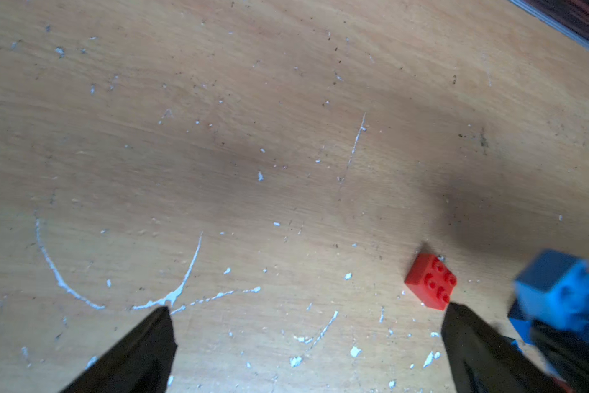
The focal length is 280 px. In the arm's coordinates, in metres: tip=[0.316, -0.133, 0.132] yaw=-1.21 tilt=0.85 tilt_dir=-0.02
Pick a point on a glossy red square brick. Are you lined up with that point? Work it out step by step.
Glossy red square brick: at (430, 280)
Spot straight below the gripper: (237, 283)
Gap right in the image: about 0.161 m
Gap up in the image: about -0.002 m
Image right, in the arm's axes = (cos(yaw), sin(yaw)) = (cos(-1.21), sin(-1.21)) = (0.353, -0.936)
Image up, in the arm's axes = (-sin(yaw), cos(yaw)) = (0.936, 0.353)
Move = gap right * image right + gap up * image up = 0.161 * (0.353, -0.936) + (-0.002) * (0.936, 0.353) = (0.055, -0.151) m
Goal = tip + move = (0.316, -0.133) + (0.055, -0.151) = (0.371, -0.284) m
Distance to move = sqrt(0.055^2 + (-0.151)^2) = 0.161 m
Lined up (within 0.02 m)? 0.161 >= 0.02, so no
